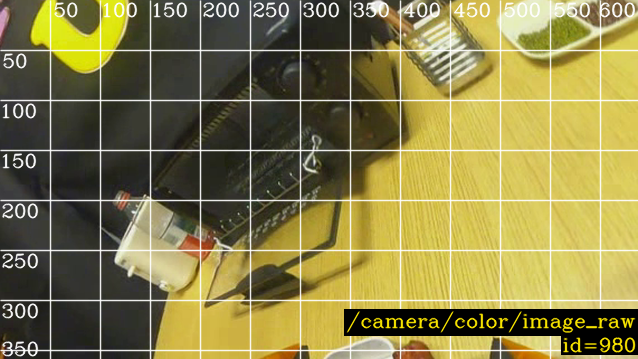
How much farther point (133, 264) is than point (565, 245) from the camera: 45 cm.
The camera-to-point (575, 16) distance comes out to 26 cm.
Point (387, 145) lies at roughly 41 cm from the camera.
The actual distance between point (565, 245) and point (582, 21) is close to 26 cm.
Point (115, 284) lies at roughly 115 cm from the camera.
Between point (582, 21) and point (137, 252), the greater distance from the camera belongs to point (137, 252).
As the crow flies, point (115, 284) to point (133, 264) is 71 cm.
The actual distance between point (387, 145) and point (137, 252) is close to 52 cm.
